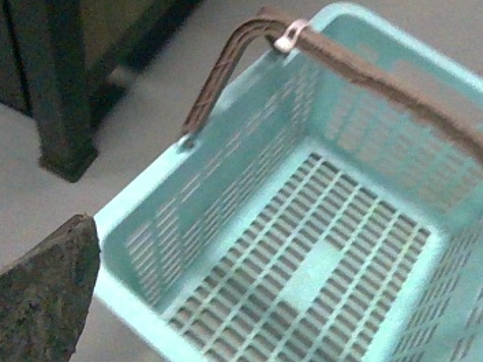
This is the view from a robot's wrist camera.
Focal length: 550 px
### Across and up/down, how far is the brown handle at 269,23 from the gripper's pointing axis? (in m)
0.005m to the left; 0.063m down.

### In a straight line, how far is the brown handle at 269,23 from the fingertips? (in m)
0.277m.

